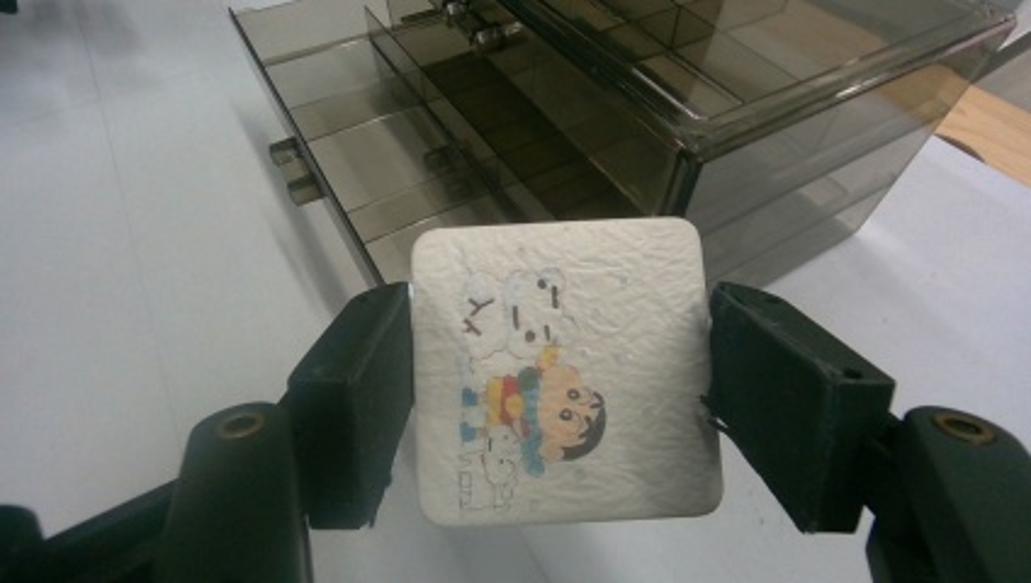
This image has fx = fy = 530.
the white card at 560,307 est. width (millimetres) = 50
